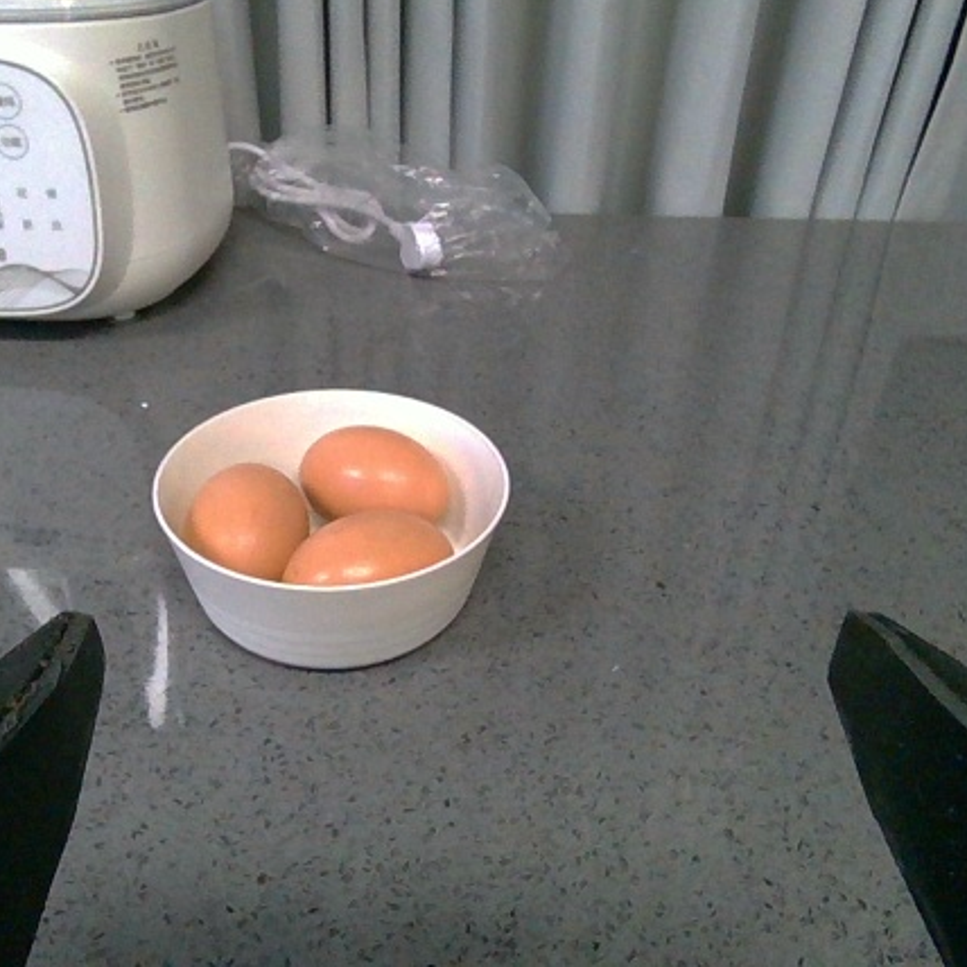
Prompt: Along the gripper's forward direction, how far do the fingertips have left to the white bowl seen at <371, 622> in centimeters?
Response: 12.7

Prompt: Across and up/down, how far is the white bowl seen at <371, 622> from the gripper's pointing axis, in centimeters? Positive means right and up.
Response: [-1.0, -11.1]

